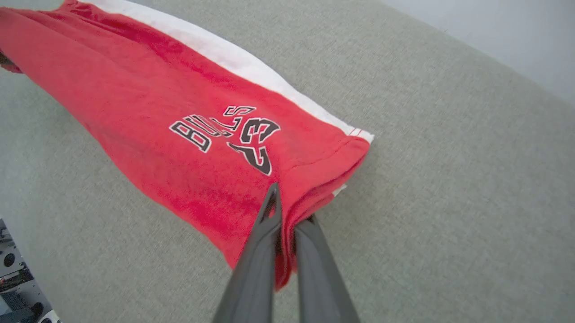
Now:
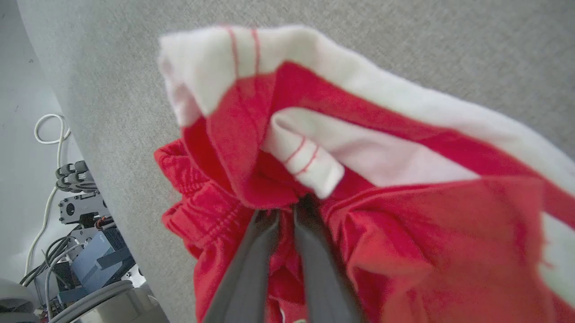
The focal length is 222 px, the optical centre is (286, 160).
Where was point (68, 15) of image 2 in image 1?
out of view
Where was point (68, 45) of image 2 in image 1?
out of view
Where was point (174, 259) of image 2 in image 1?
[53, 247]
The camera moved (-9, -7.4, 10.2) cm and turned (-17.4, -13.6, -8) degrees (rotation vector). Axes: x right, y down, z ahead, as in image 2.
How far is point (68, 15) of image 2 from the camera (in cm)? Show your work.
In image 1: out of view, so can't triangulate
Depth ~ 16.7 cm
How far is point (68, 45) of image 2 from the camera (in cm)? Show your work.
In image 1: out of view, so can't triangulate
Depth ~ 16.6 cm
